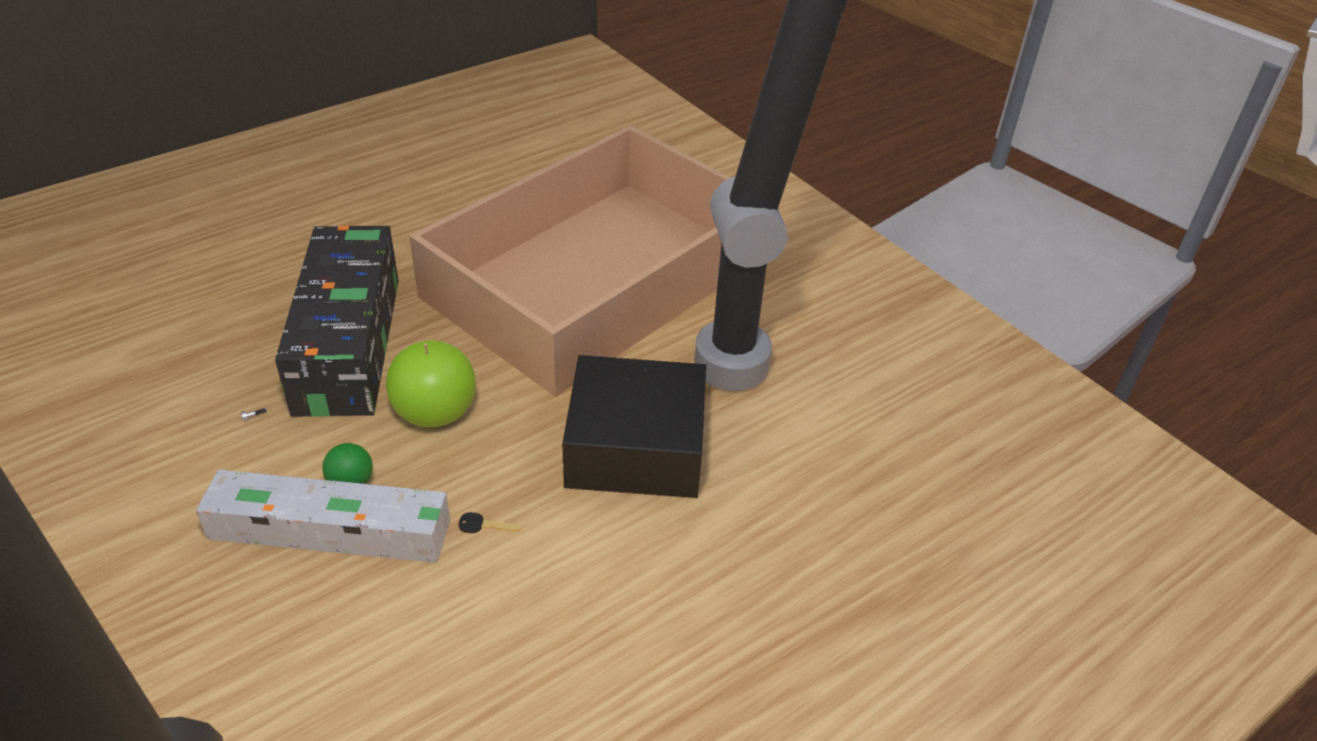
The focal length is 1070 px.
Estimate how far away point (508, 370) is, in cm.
99.5
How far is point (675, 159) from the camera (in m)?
1.15
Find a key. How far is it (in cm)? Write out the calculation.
Position in the image: (479, 524)
Edges: (458, 522), (509, 522)
Span in the image = 509 - 458 = 51 px
Actual span ≈ 4.0 cm
Depth = focal length × actual span / span in the image = 1070 × 4.0 / 51 = 83.9 cm
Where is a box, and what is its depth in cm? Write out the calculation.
Position in the image: (325, 515)
Edges: (200, 502), (446, 528)
Span in the image = √((446 - 200)² + (528 - 502)²) = 247 px
Actual span ≈ 18.8 cm
Depth = focal length × actual span / span in the image = 1070 × 18.8 / 247 = 81.4 cm
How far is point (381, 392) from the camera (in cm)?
96.7
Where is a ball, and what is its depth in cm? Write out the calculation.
Position in the image: (347, 464)
Edges: (323, 460), (373, 465)
Span in the image = √((373 - 323)² + (465 - 460)²) = 50 px
Actual span ≈ 3.9 cm
Depth = focal length × actual span / span in the image = 1070 × 3.9 / 50 = 83.5 cm
